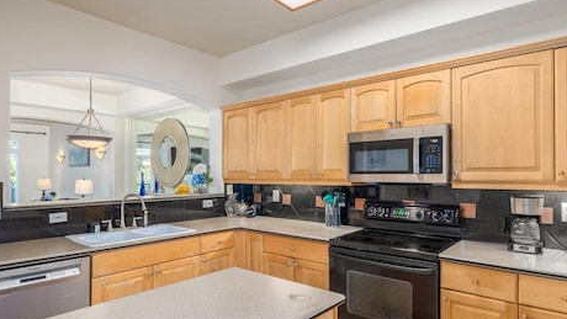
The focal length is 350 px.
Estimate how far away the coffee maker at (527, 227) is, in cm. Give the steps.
Edge pixels: (525, 194), (524, 253)
Real span ≈ 35.9 cm
Apparent span = √((525 − 524)² + (253 − 194)²) = 59 px
Distance = focal length × real span ÷ apparent span = 350 × 35.9 ÷ 59 = 213.0 cm
